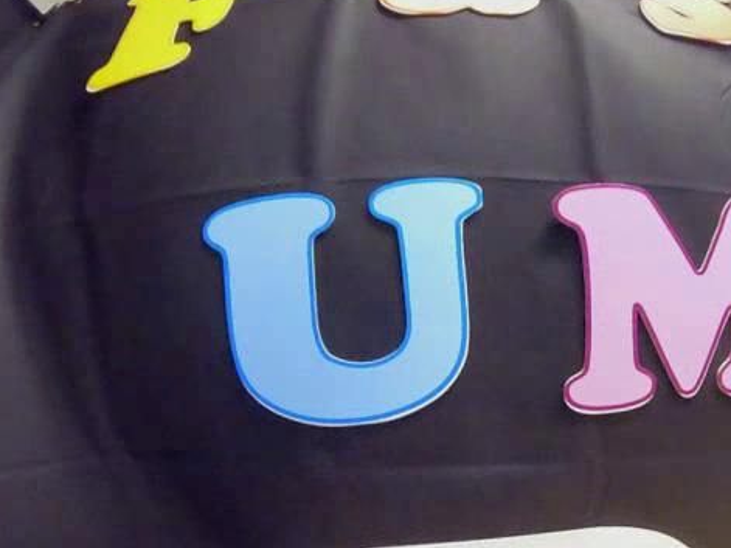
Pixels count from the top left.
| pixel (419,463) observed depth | 52.5 cm. |
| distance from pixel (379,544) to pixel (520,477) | 20.3 cm. |
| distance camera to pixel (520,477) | 50.9 cm. |
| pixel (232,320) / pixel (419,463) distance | 28.9 cm. |
